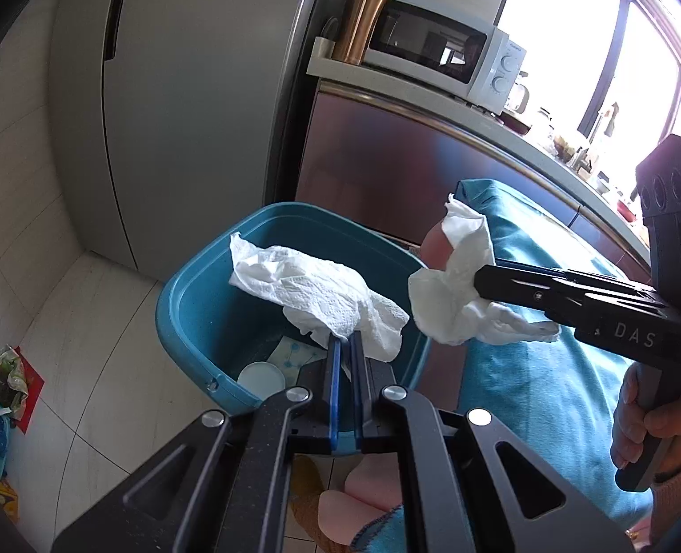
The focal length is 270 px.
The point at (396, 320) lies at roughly 133 millimeters from the camera.
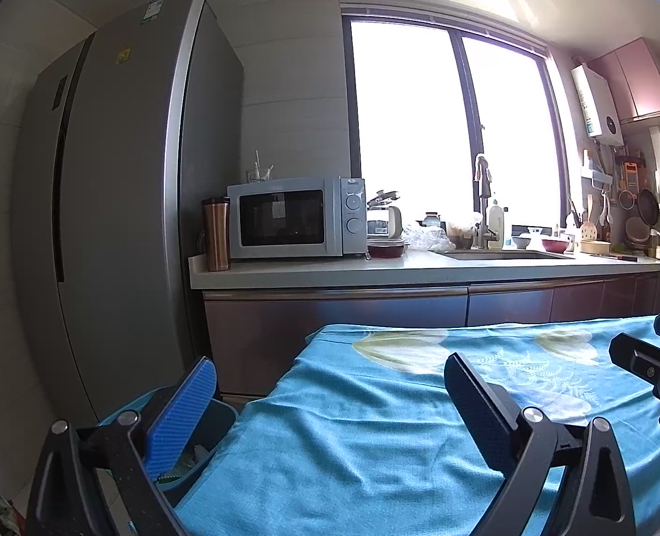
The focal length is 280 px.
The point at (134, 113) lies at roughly 542 millimeters from the camera.
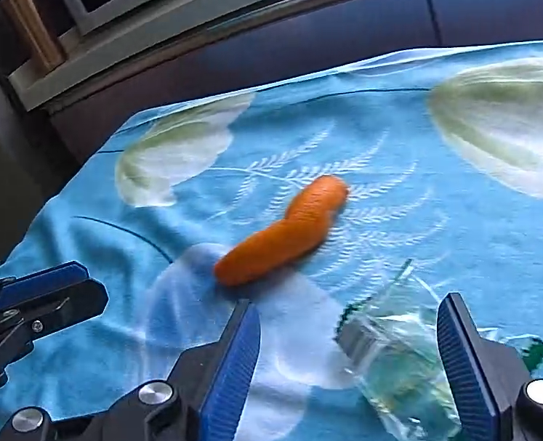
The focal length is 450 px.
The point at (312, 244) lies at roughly 229 millimeters from the camera.
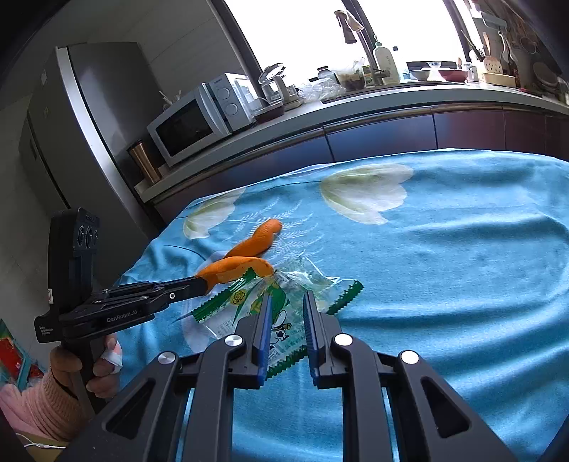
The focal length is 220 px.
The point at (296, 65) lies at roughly 850 millimeters from the camera.
